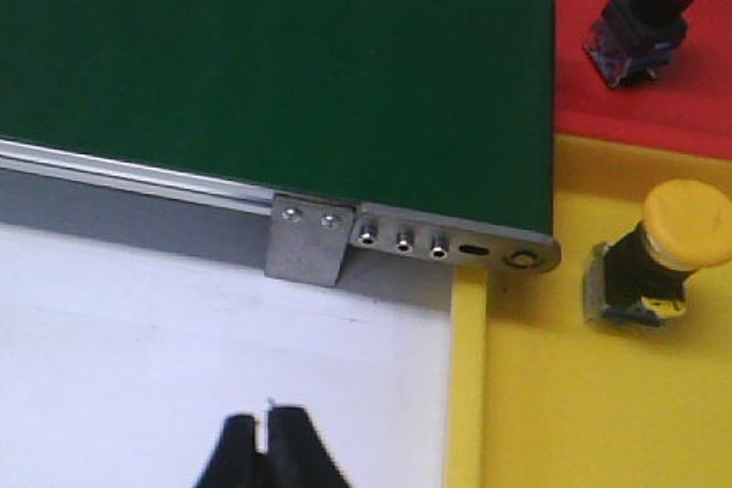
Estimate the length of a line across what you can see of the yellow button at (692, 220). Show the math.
Real span ≈ 3.6 cm
Edges: (684, 179), (701, 266)
Span in the image = √((701 - 684)² + (266 - 179)²) = 89 px
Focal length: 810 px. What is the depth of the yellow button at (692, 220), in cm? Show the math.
Distance from the camera = focal length · real span / span in the image = 810 · 3.6 / 89 = 32.8 cm
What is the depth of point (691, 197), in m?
0.32
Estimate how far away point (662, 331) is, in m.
0.37
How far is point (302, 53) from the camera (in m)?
0.35
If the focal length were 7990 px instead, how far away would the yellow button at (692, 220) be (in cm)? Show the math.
Distance from the camera = focal length · real span / span in the image = 7990 · 3.6 / 89 = 323.2 cm
